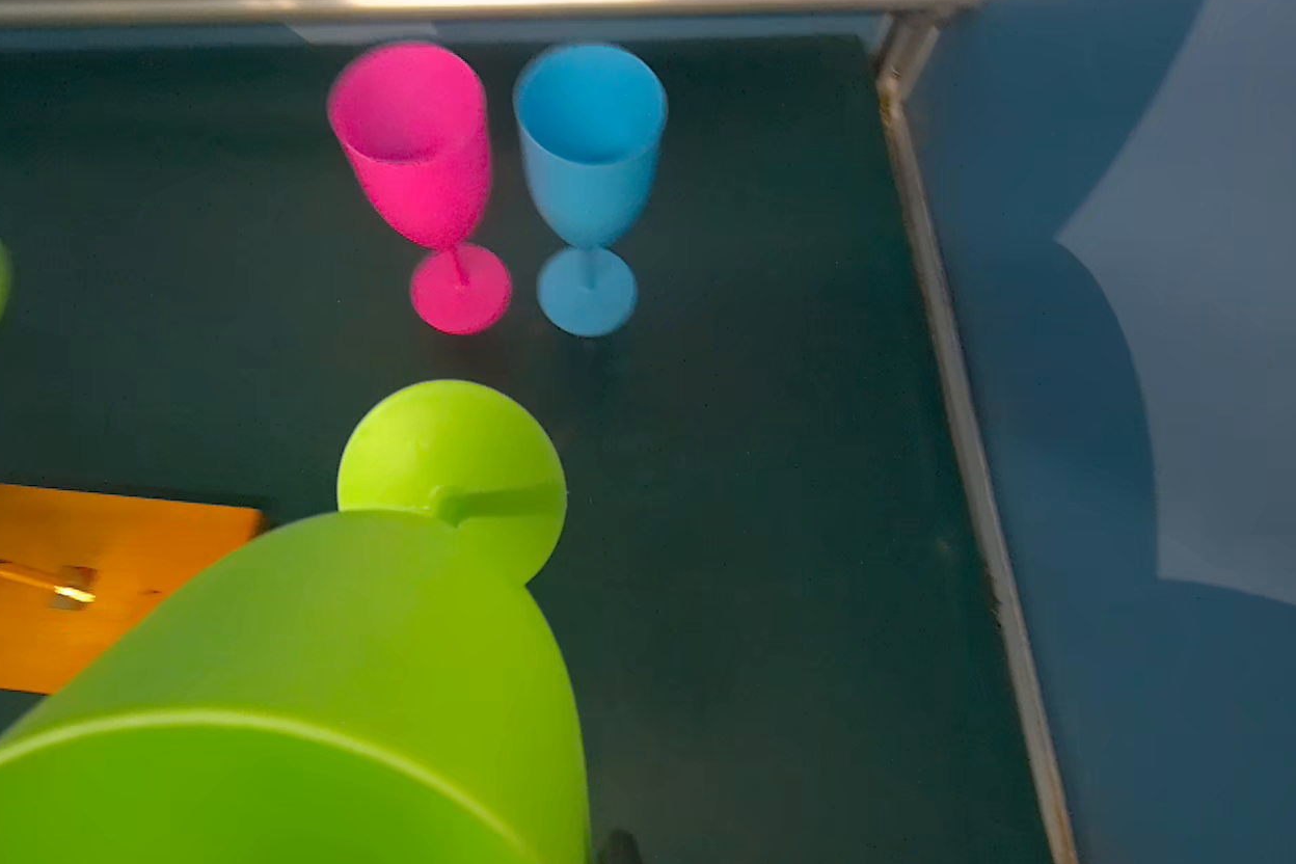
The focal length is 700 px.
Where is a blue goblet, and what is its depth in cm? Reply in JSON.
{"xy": [586, 91], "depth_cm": 41.9}
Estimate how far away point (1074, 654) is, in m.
0.459
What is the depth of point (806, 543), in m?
0.474
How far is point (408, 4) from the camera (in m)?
0.567
